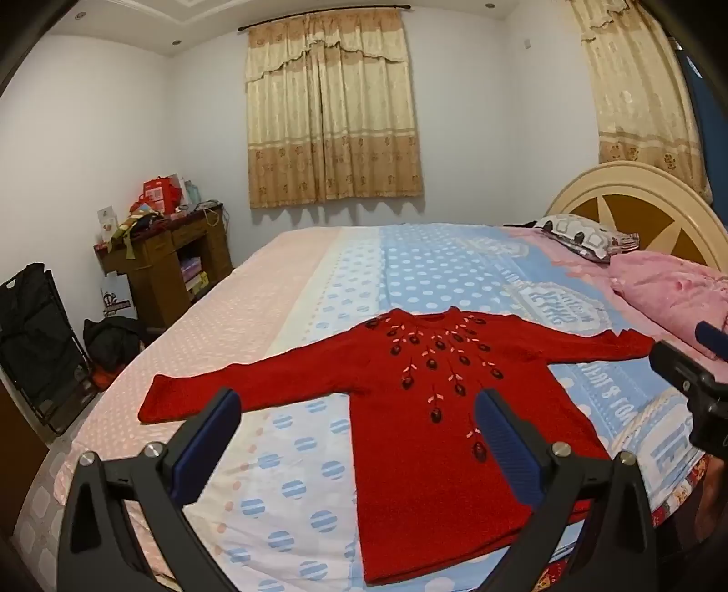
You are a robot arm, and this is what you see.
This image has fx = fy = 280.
depth to the spot at <558, 324>: 54 cm
shallower of the spot at <327, 223> and the spot at <261, 431>: The spot at <261, 431>
depth to the spot at <521, 489>: 6 cm
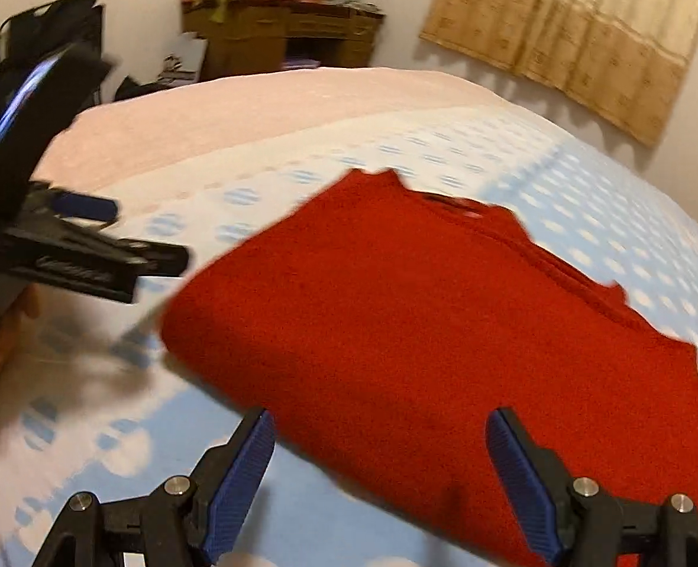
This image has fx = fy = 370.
depth to the spot at <406, 279>: 21 cm
shallower of the spot at <295, 531> and the spot at <456, 320>: The spot at <295, 531>
depth to the spot at <461, 227>: 28 cm
